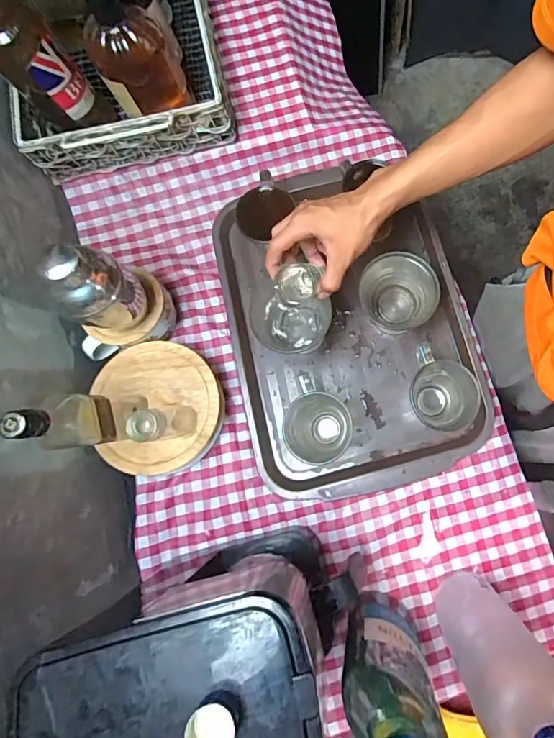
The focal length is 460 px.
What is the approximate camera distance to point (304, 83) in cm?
63.0

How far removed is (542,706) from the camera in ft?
1.080

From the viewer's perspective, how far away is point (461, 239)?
4.094 ft

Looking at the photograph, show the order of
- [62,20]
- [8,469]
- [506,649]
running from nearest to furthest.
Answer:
[506,649]
[8,469]
[62,20]

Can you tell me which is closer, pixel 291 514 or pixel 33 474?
pixel 33 474

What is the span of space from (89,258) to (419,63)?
1.341 meters

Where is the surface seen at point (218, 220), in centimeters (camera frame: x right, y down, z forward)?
(-7.4, -22.0, 65.5)

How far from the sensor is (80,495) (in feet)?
1.940

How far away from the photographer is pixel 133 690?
357 millimetres

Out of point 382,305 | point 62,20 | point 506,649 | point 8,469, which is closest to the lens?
point 506,649

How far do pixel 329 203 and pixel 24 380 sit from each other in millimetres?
362

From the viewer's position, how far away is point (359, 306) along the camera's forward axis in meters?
0.604

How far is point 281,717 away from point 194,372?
350mm

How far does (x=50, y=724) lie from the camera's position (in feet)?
1.196

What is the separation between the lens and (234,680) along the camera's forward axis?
13.58 inches

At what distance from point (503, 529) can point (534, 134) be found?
44.6cm

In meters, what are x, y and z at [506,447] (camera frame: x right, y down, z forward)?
(0.295, 0.093, 0.553)

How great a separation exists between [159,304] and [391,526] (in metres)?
0.389

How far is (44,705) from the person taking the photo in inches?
14.46

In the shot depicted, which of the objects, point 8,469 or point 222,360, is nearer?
point 8,469

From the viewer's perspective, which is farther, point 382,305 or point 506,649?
point 382,305

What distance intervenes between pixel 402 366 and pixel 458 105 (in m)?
1.227

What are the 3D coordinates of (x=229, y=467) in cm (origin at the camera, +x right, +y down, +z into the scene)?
(-4.6, 11.1, 60.8)
